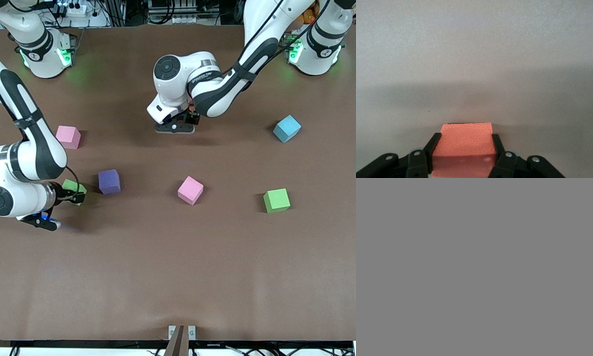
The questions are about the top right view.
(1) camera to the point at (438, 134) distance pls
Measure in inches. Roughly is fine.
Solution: 6 in
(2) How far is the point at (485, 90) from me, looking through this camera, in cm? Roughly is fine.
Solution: 16 cm
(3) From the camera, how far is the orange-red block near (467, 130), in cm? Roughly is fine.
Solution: 16 cm
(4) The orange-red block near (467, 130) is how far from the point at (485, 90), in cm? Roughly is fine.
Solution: 5 cm
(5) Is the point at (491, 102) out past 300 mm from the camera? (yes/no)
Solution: no
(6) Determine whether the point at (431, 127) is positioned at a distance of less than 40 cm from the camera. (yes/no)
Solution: yes
